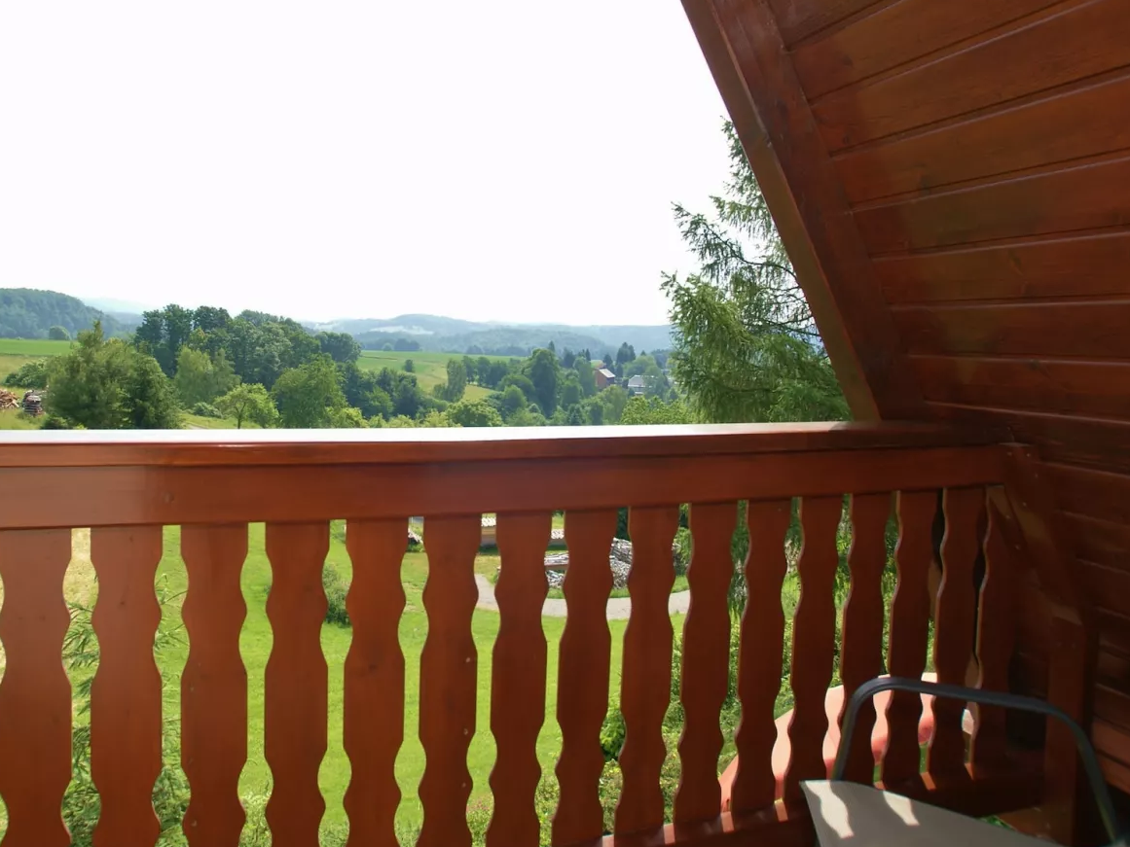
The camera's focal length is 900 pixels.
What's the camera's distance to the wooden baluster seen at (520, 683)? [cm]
163.7 centimeters
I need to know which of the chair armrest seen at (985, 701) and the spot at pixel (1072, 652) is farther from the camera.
the spot at pixel (1072, 652)
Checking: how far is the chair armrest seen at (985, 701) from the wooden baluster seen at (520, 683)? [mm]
798 millimeters
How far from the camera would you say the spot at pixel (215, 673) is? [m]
1.477 meters
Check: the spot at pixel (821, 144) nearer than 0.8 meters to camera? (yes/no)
no
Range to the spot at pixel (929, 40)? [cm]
155.6 centimeters
